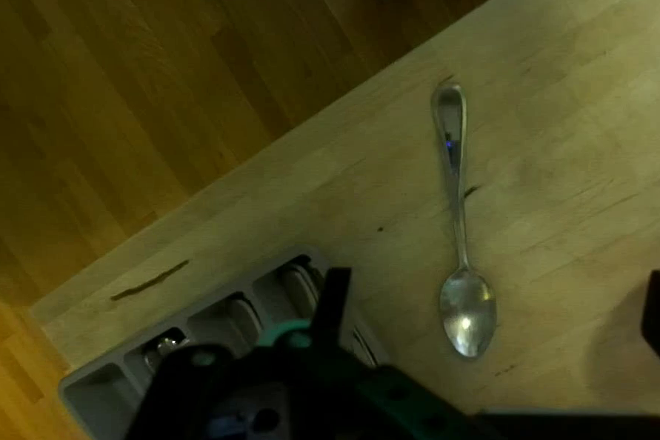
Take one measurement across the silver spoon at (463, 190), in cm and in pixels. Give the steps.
Real span ≈ 19.2 cm
Edges: (459, 85), (470, 357)
Apparent span = √((470 - 459)² + (357 - 85)²) = 272 px
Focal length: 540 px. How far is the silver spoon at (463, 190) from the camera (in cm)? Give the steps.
Distance = focal length × real span / apparent span = 540 × 19.2 / 272 = 38.1 cm
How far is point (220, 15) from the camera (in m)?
1.286
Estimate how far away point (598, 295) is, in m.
0.391
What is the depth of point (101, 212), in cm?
147.8
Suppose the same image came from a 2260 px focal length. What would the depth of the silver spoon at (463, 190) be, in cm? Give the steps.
Distance = focal length × real span / apparent span = 2260 × 19.2 / 272 = 159.5 cm
